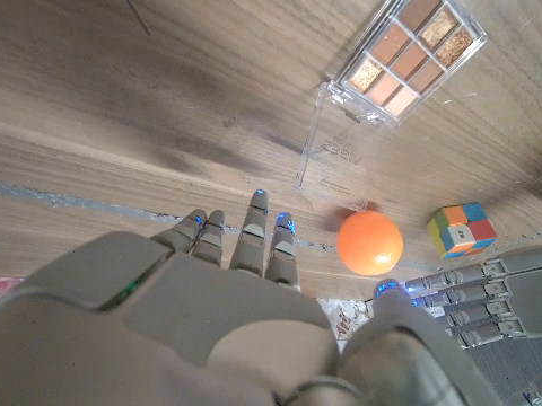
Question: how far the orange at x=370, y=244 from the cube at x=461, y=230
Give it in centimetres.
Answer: 13.3 cm

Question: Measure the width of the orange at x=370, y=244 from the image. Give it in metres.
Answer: 0.074 m

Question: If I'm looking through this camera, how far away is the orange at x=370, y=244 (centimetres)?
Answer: 28.9 cm

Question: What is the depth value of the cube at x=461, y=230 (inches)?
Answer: 12.6 in

